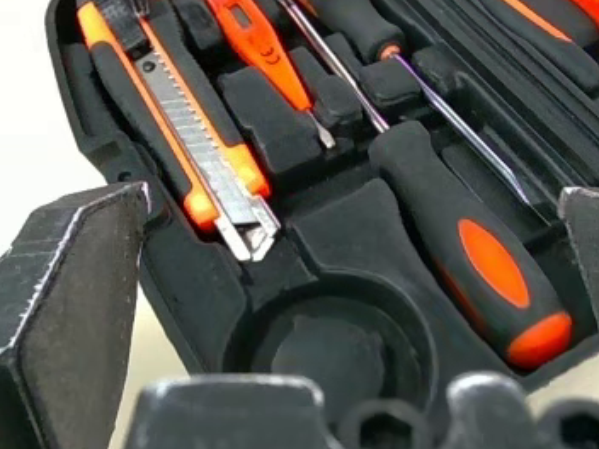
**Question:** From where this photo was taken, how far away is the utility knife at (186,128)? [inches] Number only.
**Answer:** 9.0

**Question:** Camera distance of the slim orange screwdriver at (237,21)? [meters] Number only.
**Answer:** 0.263

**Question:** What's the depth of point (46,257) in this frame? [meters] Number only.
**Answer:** 0.069

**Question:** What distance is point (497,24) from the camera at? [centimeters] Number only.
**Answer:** 23.9

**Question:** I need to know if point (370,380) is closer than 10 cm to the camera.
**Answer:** No

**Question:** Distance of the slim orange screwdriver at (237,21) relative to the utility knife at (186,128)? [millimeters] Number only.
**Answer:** 61

